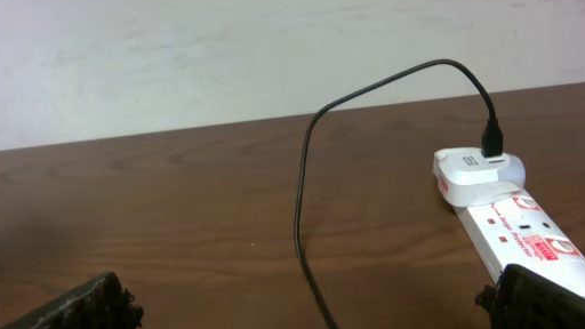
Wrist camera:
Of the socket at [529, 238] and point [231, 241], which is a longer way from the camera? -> Point [231, 241].
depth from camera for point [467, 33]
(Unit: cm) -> ~53.0 cm.
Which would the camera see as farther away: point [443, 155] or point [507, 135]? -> Point [507, 135].
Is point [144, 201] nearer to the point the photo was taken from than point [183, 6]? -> Yes.
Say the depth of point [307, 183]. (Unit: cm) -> ~44.0 cm.
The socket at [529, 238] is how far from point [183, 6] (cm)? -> ~52.1 cm.
